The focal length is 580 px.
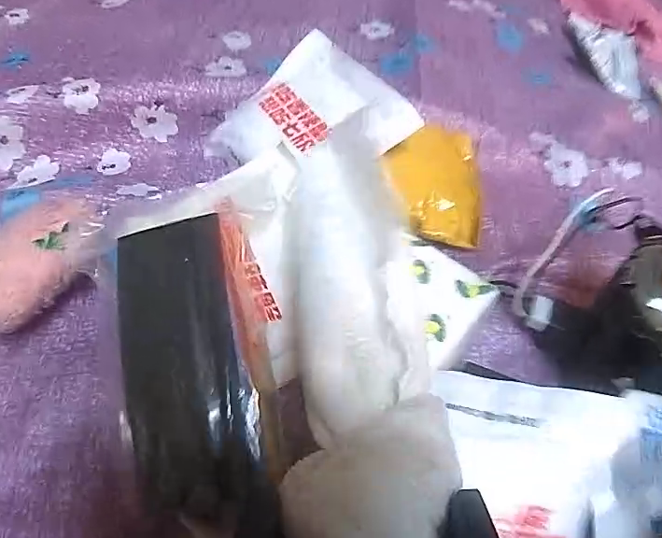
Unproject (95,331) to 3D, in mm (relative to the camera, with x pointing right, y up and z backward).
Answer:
(-83, -20, -190)

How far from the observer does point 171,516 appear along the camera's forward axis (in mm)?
151

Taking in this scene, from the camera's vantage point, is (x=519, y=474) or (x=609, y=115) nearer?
(x=519, y=474)

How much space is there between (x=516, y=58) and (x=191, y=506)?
35.7 centimetres

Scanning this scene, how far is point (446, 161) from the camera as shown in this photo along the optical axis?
244 millimetres

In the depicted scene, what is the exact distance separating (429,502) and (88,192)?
18.5 centimetres

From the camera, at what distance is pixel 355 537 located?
10.8cm

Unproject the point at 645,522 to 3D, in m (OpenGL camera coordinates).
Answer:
(0.095, -0.074, -0.141)

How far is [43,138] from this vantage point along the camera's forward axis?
0.778 feet

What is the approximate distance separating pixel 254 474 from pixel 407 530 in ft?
0.151

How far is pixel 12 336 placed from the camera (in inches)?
7.23

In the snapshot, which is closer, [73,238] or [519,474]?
[519,474]

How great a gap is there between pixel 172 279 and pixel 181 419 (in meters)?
0.039

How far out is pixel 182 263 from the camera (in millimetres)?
159

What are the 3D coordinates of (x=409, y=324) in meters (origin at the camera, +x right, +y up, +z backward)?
(0.019, -0.013, -0.136)

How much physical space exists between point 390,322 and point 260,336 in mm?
43

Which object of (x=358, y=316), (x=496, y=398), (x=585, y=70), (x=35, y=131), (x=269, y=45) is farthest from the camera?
(x=585, y=70)

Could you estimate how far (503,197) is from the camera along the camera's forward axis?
0.261 meters

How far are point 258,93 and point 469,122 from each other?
0.105m

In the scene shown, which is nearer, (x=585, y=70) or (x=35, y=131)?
(x=35, y=131)

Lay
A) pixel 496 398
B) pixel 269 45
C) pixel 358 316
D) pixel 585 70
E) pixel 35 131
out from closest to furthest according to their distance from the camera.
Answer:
1. pixel 358 316
2. pixel 496 398
3. pixel 35 131
4. pixel 269 45
5. pixel 585 70

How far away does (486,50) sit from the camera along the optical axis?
367 mm

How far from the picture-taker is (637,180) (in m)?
0.275
